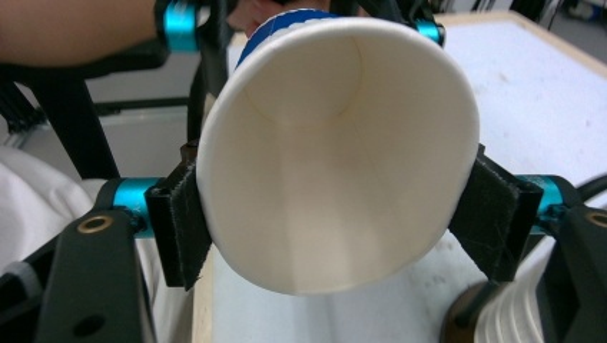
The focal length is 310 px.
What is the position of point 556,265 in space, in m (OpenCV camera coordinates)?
(0.056, 0.021, 0.068)

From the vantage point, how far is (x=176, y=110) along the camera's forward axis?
4.712ft

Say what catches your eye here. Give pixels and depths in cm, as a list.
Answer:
- cup (337,163): 13.6 cm

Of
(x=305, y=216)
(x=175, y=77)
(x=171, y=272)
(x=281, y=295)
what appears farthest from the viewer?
(x=175, y=77)

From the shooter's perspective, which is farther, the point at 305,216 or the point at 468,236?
the point at 305,216

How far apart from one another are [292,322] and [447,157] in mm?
164

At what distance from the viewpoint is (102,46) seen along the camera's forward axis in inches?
11.69

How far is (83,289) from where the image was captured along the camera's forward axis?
51 millimetres

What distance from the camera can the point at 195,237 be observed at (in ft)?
0.27

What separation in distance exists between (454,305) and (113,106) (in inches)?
64.46

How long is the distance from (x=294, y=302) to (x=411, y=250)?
0.459ft

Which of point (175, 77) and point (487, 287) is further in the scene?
point (175, 77)

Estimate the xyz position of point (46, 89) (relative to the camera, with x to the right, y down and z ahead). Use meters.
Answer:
(-0.313, -0.100, 0.377)

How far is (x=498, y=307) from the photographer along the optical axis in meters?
0.17

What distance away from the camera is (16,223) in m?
0.23

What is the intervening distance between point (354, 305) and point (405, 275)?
0.04 m

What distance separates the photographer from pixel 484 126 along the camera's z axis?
346 mm

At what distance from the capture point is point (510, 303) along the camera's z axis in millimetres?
157
